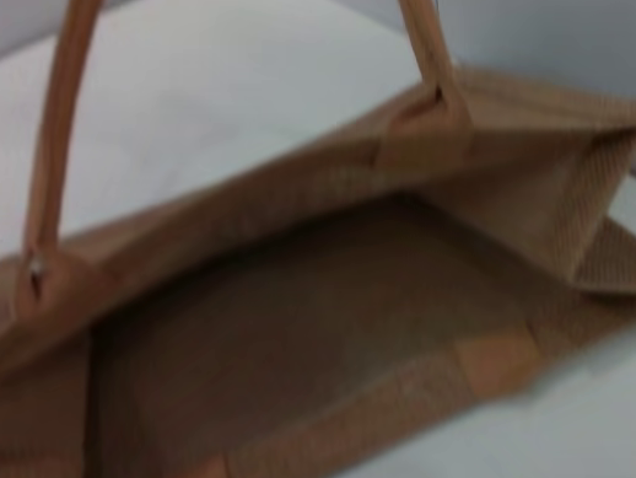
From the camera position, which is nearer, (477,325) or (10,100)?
(477,325)

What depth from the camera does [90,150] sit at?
60.5 centimetres

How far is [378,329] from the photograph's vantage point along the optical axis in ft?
1.31

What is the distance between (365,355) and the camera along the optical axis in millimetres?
387

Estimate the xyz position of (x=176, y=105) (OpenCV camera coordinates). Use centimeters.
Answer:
(-11.9, -11.2, 63.3)

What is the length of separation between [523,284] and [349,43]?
0.33m

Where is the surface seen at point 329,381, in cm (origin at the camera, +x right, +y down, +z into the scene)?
(0.6, 7.3, 38.0)

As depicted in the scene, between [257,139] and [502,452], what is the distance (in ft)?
1.05

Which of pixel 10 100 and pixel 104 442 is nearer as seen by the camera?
pixel 104 442

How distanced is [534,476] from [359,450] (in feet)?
0.26

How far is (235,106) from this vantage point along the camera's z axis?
0.61 metres

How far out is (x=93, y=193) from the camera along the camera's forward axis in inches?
21.97

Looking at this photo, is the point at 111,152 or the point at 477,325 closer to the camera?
the point at 477,325

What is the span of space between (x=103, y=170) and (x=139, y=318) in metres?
0.18

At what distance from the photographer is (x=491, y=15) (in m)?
0.53

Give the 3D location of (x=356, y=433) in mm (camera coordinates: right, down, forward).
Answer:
(19, 93, 354)

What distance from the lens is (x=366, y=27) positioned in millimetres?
667

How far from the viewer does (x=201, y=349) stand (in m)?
0.42

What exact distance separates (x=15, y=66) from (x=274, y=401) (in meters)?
0.53

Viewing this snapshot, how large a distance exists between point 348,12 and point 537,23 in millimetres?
244

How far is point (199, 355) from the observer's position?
0.41 meters
